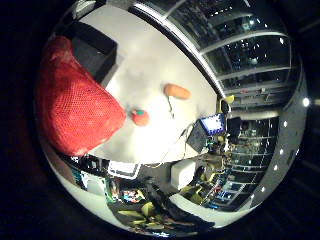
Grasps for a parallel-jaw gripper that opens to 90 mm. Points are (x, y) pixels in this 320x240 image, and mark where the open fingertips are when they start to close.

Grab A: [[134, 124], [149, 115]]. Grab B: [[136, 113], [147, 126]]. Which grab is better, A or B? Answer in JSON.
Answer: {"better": "A", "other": "slips"}

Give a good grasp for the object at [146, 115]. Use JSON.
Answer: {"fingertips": [[141, 109], [142, 127]]}

